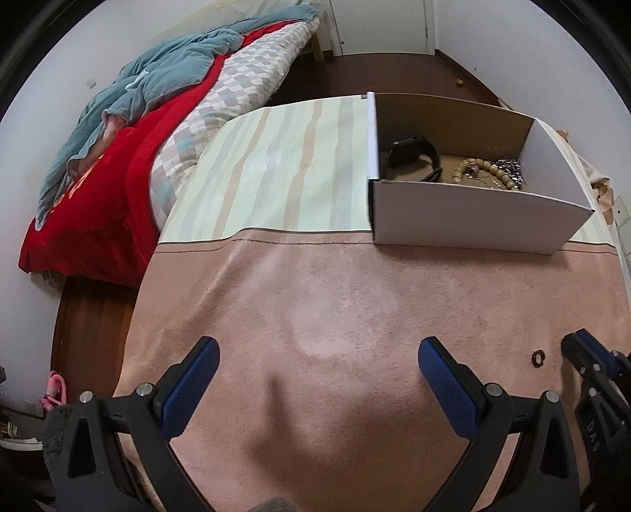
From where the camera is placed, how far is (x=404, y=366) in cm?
14.2

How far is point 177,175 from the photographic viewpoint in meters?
0.28

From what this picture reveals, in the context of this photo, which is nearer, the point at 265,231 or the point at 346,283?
the point at 346,283

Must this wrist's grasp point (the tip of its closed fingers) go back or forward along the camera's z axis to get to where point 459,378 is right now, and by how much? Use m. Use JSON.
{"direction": "back", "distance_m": 0.059}

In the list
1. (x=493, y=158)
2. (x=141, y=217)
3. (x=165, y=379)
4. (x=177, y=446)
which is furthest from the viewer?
(x=141, y=217)

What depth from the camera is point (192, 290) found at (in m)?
0.20

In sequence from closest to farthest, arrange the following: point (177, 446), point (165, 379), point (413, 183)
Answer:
point (165, 379)
point (413, 183)
point (177, 446)

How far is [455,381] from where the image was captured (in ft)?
0.24

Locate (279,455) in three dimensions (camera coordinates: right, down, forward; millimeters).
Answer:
(-27, 130, 129)

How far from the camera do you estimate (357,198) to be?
20.6cm

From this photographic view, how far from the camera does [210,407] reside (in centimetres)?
15.0

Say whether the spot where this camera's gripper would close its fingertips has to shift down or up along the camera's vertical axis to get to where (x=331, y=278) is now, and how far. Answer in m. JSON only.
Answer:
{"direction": "up", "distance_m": 0.027}

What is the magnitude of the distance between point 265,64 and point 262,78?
0.12 meters

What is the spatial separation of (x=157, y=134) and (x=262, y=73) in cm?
33.5

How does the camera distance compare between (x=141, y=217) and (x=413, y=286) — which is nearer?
(x=413, y=286)

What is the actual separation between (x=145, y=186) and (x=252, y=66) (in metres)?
0.47

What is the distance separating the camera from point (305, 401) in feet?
0.47

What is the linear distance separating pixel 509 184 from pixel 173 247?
360 millimetres

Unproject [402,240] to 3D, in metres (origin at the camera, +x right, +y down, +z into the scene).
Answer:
(0.063, -0.020, 0.172)

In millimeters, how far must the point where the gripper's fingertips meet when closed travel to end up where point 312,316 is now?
39

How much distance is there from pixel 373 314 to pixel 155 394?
138 mm

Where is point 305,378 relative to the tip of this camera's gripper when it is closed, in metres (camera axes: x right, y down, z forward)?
(-0.008, 0.040, 0.021)

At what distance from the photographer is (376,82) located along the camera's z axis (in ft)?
3.79

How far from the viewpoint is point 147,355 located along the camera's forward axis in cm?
16.9

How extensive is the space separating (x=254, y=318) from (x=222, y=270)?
0.179ft

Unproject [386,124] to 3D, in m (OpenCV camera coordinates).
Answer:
(0.065, -0.135, 0.193)

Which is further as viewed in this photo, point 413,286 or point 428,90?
point 428,90
